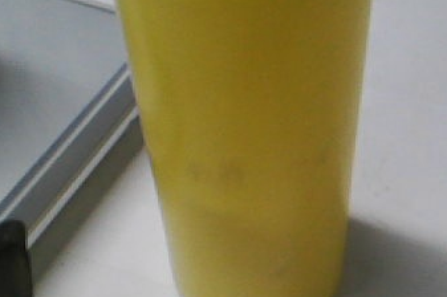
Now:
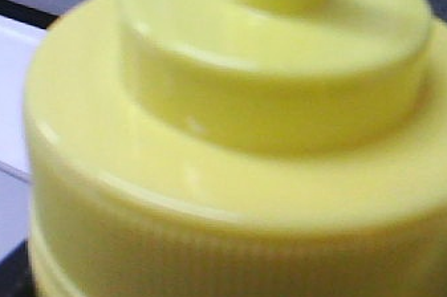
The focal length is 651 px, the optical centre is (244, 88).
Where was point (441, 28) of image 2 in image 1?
out of view
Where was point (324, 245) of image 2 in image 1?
moved
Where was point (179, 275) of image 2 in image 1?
moved
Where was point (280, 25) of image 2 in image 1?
out of view
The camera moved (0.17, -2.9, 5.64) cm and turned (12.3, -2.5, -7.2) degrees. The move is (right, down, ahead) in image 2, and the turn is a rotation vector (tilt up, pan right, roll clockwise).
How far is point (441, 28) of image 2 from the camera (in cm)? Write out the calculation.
In image 1: out of view, so can't triangulate
Depth by eye ≈ 9.3 cm
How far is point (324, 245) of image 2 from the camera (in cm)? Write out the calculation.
In image 1: it moved, so can't triangulate
Depth by eye ≈ 6.1 cm
